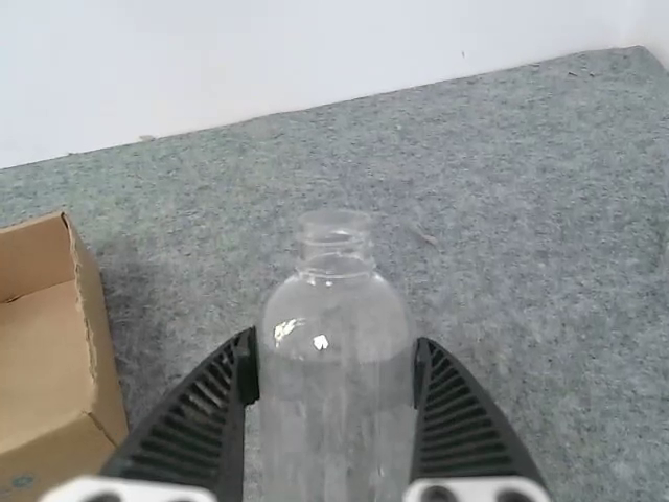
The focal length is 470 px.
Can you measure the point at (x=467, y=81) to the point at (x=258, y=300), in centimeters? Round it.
36 cm
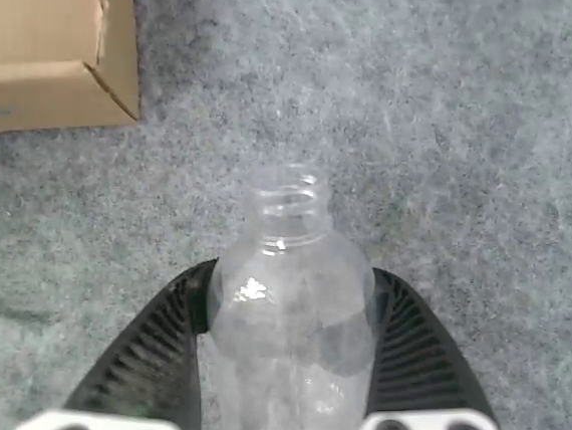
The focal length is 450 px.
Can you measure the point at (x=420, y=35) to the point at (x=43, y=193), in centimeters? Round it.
17 cm
